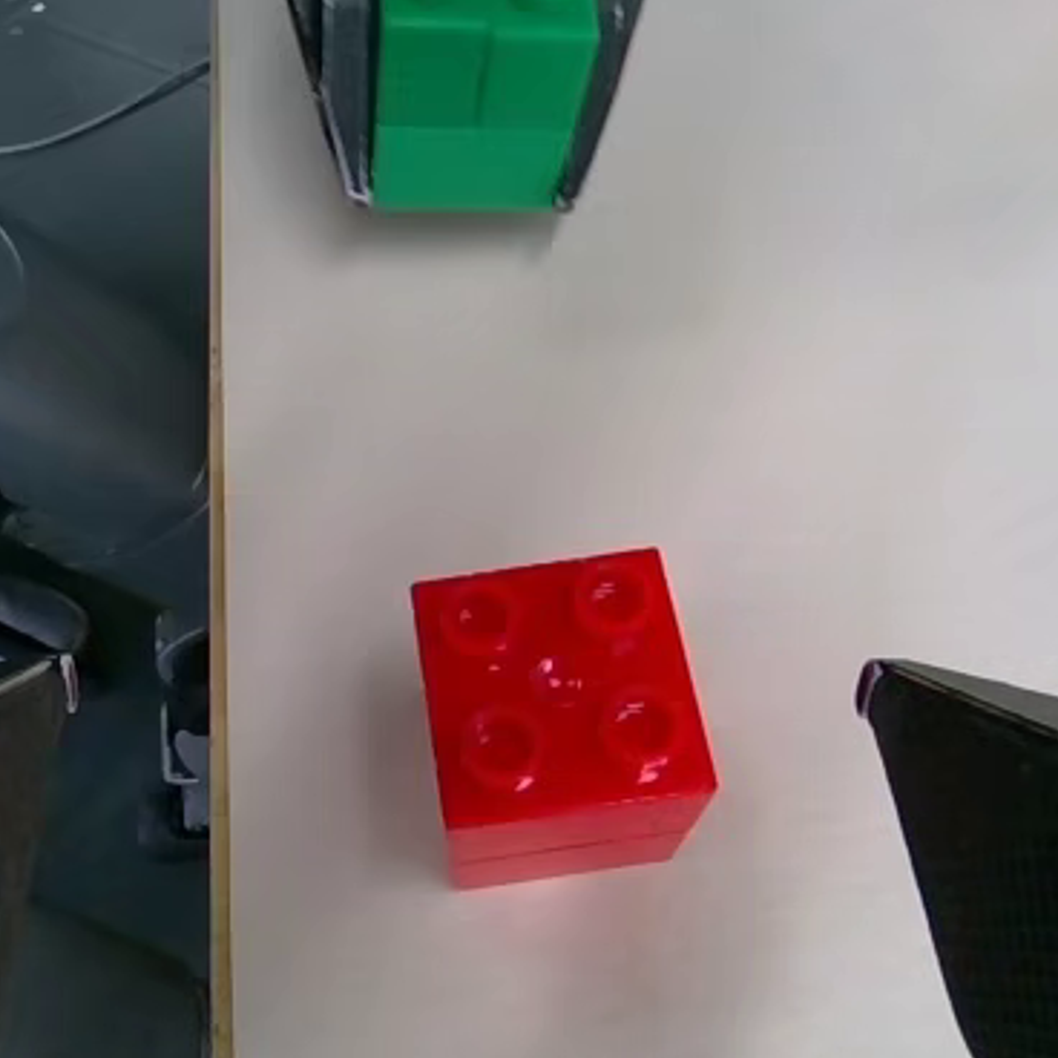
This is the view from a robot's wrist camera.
Would a ruler show the red cube as wider than 2cm?
Answer: Yes.
